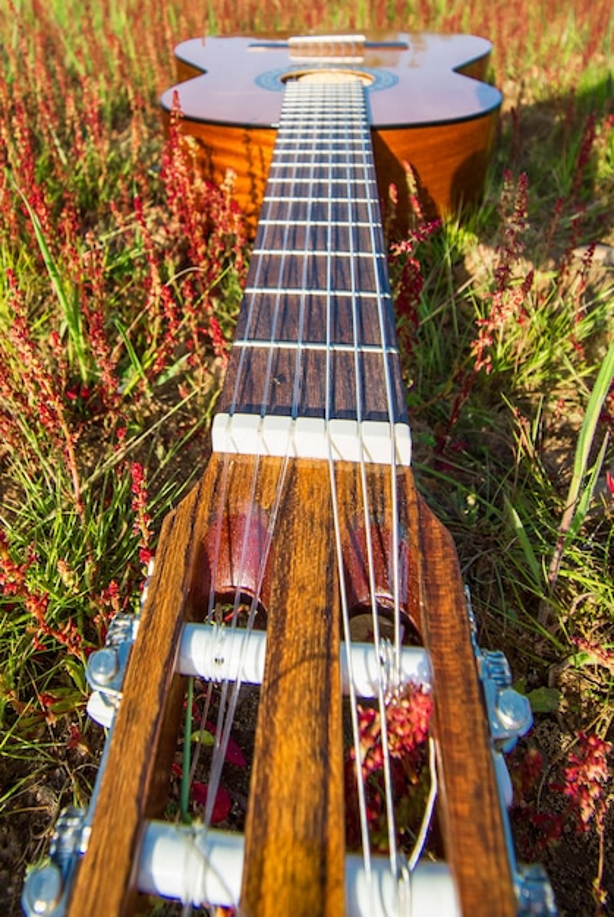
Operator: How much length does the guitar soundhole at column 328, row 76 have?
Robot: 9.3 centimetres
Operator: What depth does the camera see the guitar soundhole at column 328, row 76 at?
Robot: 80.6 centimetres
